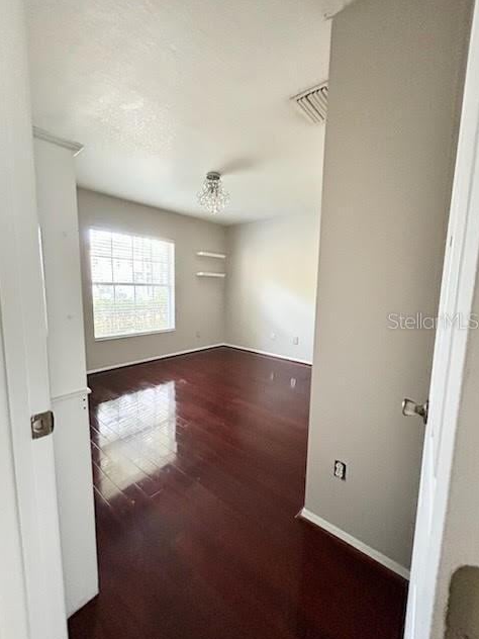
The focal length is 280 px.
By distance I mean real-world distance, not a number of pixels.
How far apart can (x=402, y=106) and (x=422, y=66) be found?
134mm

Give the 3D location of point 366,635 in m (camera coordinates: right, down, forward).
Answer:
(0.48, 1.20, 1.05)

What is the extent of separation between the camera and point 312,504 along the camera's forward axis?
1556 millimetres

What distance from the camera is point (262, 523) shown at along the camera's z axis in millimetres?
1530

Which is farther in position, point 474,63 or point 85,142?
point 85,142

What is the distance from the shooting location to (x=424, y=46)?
106 centimetres

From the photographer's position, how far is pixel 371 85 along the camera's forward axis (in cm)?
119

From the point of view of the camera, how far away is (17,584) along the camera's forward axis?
2.14ft

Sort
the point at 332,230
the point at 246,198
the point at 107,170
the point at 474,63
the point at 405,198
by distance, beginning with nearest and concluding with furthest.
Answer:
the point at 474,63 → the point at 405,198 → the point at 332,230 → the point at 107,170 → the point at 246,198

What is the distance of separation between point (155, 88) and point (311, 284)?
349 centimetres

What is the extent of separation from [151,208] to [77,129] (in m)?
2.24

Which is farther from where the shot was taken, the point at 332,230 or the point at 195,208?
the point at 195,208

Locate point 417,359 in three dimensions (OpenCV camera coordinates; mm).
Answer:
(748, 167, 1154)

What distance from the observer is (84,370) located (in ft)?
3.36

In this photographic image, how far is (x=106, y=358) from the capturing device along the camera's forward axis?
4.16 metres

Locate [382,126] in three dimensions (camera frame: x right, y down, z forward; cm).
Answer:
(61, -82, 117)

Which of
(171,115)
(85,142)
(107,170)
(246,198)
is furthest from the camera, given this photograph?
(246,198)

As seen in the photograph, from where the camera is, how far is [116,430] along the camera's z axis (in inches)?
98.4

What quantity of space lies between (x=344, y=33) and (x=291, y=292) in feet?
12.5

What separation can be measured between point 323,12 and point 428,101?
695 mm

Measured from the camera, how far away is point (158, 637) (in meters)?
1.03

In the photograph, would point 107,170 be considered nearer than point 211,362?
Yes

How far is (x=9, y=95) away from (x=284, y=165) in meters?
2.72
